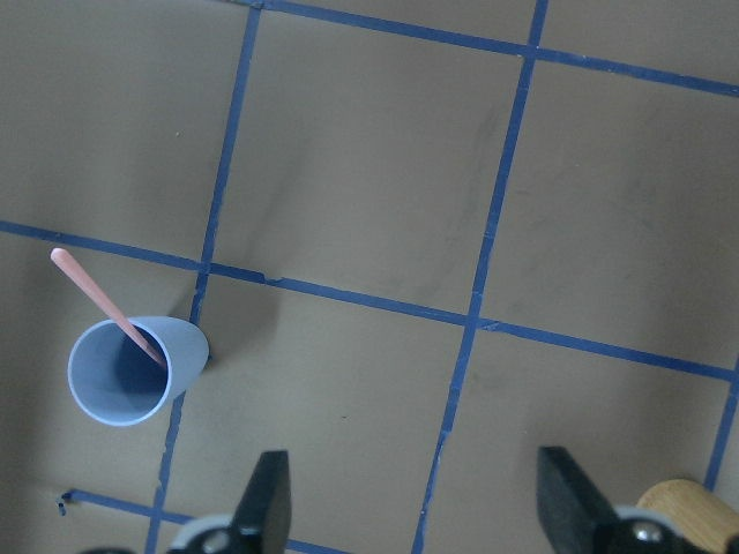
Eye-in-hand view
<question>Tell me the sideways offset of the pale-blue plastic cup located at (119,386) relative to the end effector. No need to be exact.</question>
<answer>22 centimeters to the left</answer>
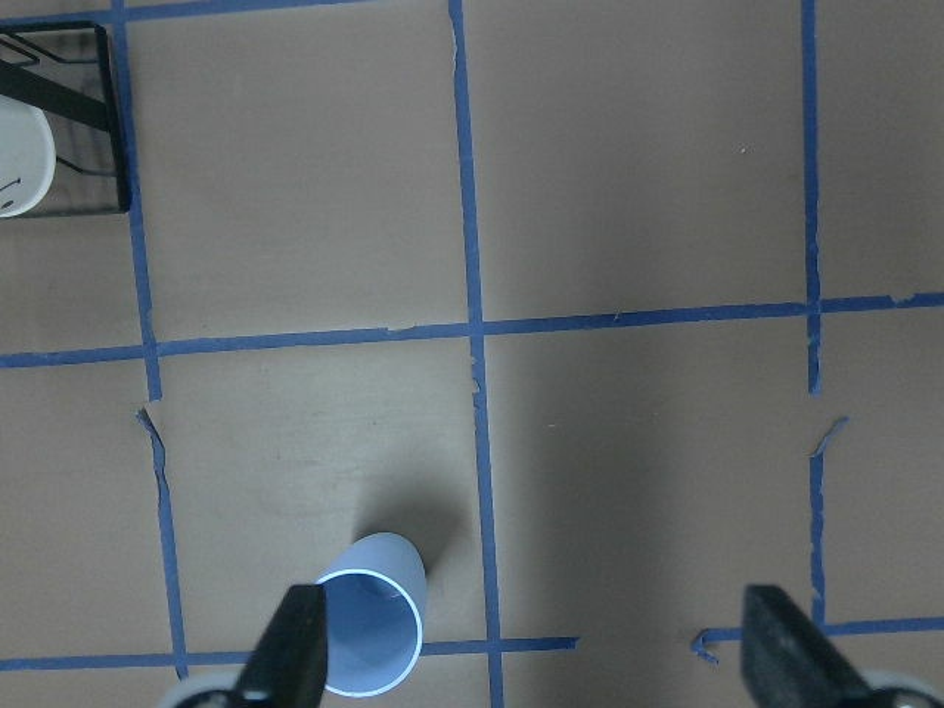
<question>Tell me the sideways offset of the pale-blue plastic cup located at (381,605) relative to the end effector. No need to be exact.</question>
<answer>8 centimeters to the left</answer>
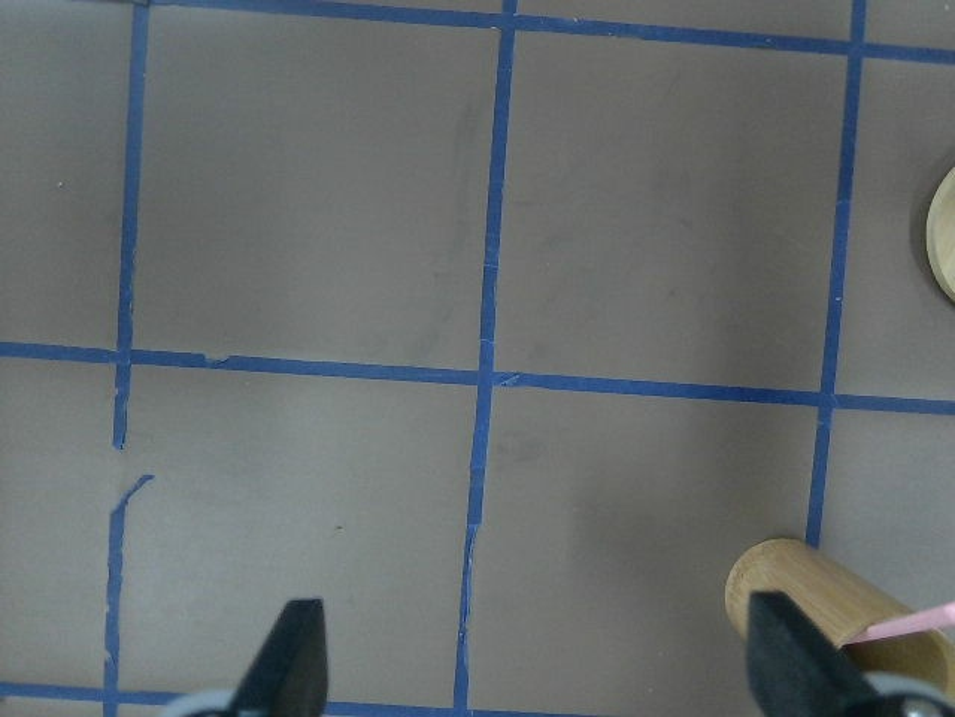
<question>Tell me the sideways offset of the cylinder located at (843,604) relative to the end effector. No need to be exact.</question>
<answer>19 centimeters to the right</answer>
